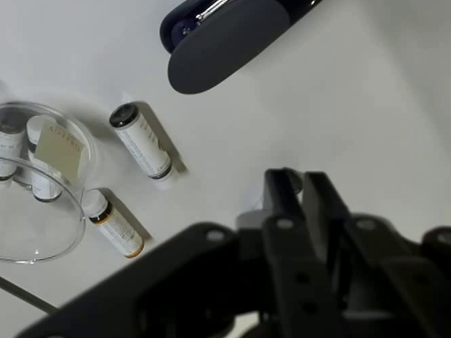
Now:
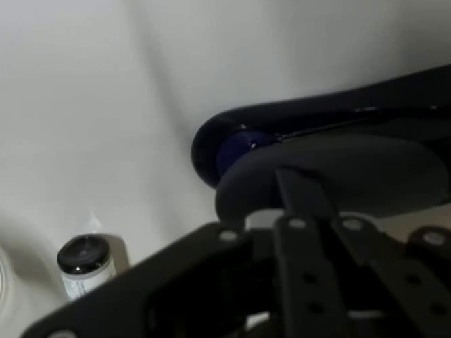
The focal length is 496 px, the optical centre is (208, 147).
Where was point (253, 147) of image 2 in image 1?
[185, 33]
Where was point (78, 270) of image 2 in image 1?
[121, 124]
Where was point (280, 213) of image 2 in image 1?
on the gripper
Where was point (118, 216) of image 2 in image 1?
[138, 89]
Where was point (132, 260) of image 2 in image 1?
[157, 115]
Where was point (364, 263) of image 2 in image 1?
on the gripper
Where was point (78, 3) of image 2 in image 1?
out of view
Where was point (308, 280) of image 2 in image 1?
on the gripper
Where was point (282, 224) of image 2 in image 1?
on the gripper
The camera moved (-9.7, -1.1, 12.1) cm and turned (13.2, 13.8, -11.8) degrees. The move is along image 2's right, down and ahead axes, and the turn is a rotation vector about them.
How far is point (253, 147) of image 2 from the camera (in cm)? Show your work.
In image 1: (185, 33)
Lens distortion: small
With the camera's turn undone = (185, 33) rotated by (-13.2, -13.8, 11.8) degrees = (77, 132)
Disparity in x = 77 − 253 = -176 px
Pixels from centre = 77 − 208 = -131 px
Depth = (focal length × move right − pixels from centre × move ahead) ÷ disparity = (496 × (-9.7) − (-131) × 12.1) ÷ (-176) = (-4811.2 − (-1585.1)) ÷ (-176) = -3226.1 ÷ (-176) = 18.3 cm
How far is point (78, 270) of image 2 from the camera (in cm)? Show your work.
In image 1: (121, 124)
Lens distortion: small
With the camera's turn undone = (121, 124) rotated by (-13.2, -13.8, 11.8) degrees = (-17, 209)
Disparity in x = -17 − 78 = -95 px
Pixels from centre = -17 − 208 = -225 px
Depth = (focal length × move right − pixels from centre × move ahead) ÷ disparity = (496 × (-9.7) − (-225) × 12.1) ÷ (-95) = (-4811.2 − (-2722.5)) ÷ (-95) = -2088.7 ÷ (-95) = 22.0 cm
